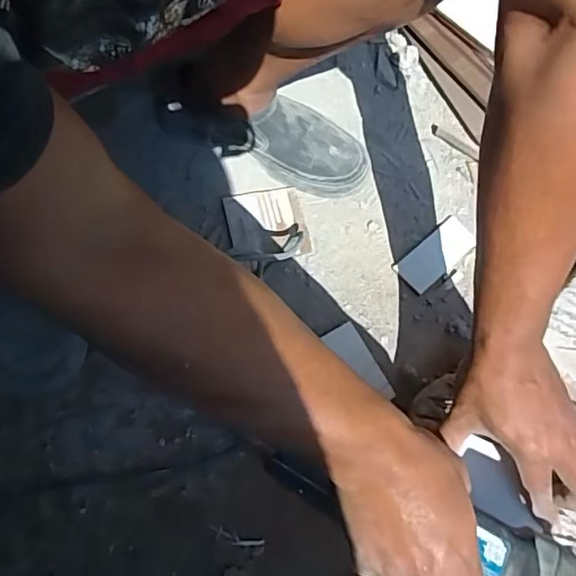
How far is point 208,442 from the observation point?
563 millimetres

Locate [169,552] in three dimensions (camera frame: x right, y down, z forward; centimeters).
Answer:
(-11.1, 24.1, 53.0)

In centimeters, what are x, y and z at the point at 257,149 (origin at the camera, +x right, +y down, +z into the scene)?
(-3.7, -16.6, 61.8)

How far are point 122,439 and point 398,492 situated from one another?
12.02 inches

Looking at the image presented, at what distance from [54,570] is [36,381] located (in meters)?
0.171

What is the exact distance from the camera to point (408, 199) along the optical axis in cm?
67.3

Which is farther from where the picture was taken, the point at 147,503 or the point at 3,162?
the point at 147,503

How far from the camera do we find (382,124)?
716mm

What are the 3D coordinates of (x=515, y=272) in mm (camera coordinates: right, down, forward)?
(159, -14, 385)

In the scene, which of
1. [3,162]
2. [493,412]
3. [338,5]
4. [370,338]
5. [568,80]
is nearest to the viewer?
[3,162]

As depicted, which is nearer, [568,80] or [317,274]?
[568,80]

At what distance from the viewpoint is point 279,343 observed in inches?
12.36

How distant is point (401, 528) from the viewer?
371 millimetres

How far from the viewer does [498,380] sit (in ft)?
1.425

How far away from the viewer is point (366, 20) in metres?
0.373

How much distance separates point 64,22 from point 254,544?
0.474 m

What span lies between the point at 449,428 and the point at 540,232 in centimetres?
19.3

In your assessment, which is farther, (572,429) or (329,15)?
(572,429)

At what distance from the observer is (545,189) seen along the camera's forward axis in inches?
13.36

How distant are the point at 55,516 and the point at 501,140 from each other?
0.511 meters

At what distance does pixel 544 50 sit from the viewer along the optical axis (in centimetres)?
30.2

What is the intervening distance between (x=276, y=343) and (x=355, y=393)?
6.6 cm

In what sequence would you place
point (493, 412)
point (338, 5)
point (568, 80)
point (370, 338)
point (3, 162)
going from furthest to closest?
point (370, 338) > point (493, 412) > point (338, 5) > point (568, 80) > point (3, 162)
